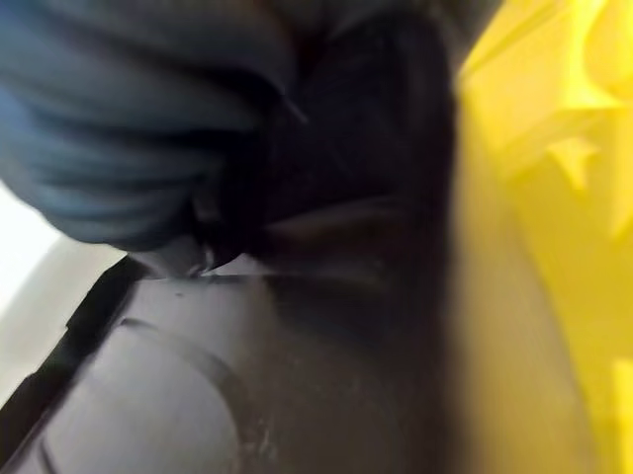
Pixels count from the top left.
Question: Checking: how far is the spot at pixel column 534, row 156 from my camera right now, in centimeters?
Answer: 9.6 cm

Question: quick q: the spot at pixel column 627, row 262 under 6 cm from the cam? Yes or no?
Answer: no

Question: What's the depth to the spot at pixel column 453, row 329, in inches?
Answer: 3.2 in

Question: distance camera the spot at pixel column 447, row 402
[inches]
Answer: 2.9 in

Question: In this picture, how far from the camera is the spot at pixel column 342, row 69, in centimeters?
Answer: 9.6 cm

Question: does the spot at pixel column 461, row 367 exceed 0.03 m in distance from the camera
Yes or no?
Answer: yes

